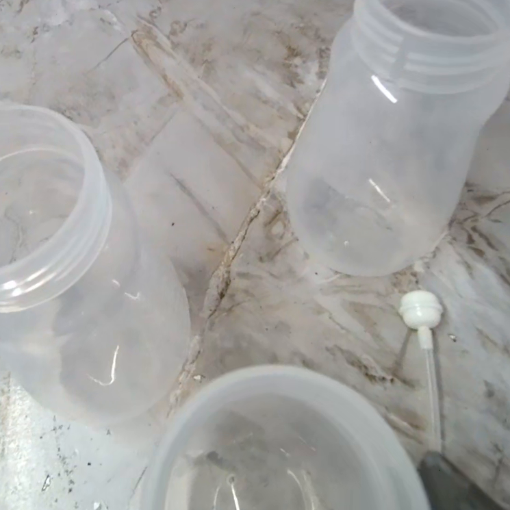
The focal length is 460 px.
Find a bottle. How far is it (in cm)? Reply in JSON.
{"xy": [419, 79], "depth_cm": 13.9}
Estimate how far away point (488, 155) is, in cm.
27.4
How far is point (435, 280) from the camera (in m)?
0.241
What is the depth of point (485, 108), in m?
0.155
